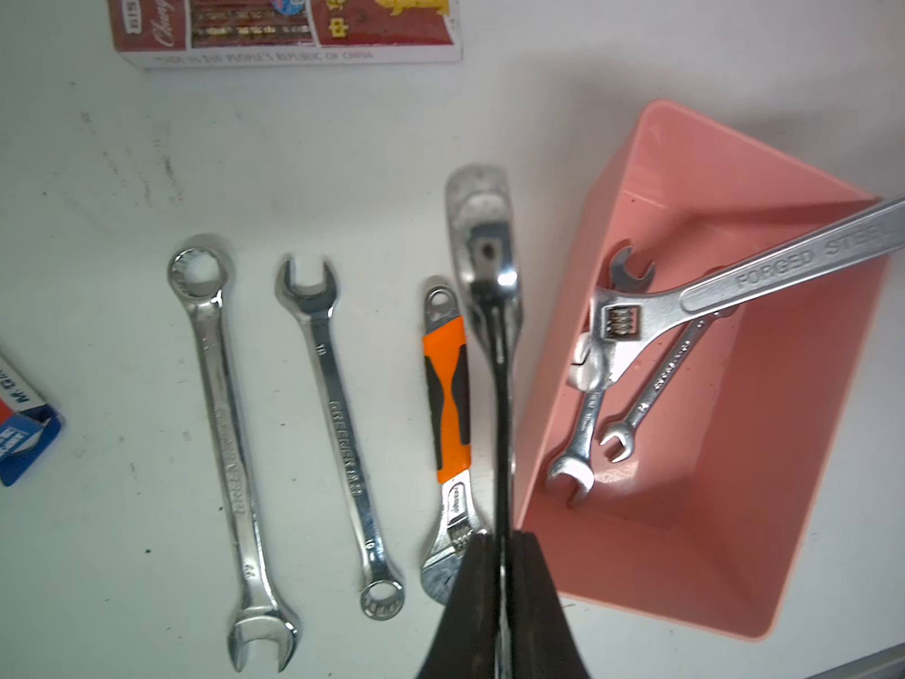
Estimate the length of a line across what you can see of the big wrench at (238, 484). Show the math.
Physical size ≈ 24.3 cm
Opposite edges: (200, 246), (264, 639)
Size in the image = √((264 − 200)² + (639 − 246)²) = 398 px
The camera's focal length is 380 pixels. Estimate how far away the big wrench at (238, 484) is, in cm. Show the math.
Distance = focal length × physical size / size in the image = 380 × 24.3 / 398 = 23.2 cm
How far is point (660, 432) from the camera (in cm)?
28.0
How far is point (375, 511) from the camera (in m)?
0.258
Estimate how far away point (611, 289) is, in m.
0.267
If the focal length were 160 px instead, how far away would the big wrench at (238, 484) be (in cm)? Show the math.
Distance = focal length × physical size / size in the image = 160 × 24.3 / 398 = 9.8 cm
